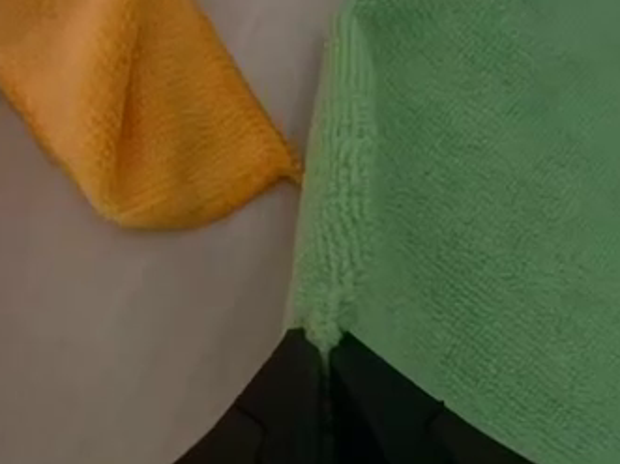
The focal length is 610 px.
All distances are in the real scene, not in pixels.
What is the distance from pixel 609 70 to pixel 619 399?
0.273 ft

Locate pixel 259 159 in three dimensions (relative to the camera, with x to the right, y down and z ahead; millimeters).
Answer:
(-12, -17, 146)

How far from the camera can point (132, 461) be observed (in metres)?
0.14

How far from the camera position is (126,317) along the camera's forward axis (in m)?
0.14

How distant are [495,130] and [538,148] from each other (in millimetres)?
12

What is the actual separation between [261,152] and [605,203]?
0.09 metres

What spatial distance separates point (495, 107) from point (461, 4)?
2.6 cm

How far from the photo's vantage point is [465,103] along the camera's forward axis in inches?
5.94

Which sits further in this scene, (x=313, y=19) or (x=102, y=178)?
(x=313, y=19)

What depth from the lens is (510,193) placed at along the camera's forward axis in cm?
15.2

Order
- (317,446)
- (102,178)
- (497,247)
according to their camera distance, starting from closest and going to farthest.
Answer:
(317,446) → (102,178) → (497,247)

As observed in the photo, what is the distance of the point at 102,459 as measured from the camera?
0.447 ft

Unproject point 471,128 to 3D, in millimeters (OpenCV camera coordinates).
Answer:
(38, -25, 150)

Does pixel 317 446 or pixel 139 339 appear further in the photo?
pixel 139 339

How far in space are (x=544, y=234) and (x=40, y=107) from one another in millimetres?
121

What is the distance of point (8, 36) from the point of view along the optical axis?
0.412 feet

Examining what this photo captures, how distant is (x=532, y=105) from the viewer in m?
0.15

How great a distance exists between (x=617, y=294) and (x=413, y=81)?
7.4cm

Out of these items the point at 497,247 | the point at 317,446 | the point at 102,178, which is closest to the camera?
the point at 317,446

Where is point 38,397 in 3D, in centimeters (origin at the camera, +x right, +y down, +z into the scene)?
(-6.3, 3.8, 13.5)

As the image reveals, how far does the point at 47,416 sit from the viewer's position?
13.5cm

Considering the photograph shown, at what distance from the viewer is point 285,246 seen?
5.88 inches

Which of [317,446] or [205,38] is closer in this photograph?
[317,446]
